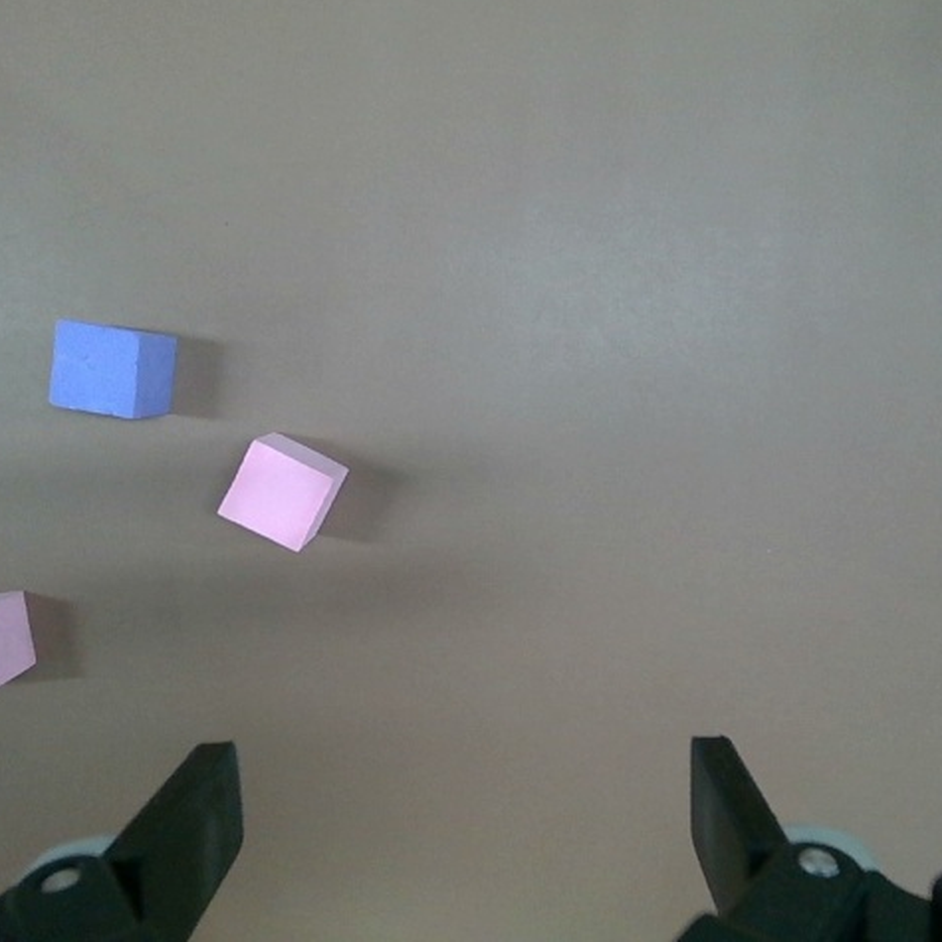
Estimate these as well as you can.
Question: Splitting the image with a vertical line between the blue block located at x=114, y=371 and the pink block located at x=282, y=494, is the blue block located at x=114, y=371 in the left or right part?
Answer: left

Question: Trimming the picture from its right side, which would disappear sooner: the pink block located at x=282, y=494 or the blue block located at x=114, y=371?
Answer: the pink block

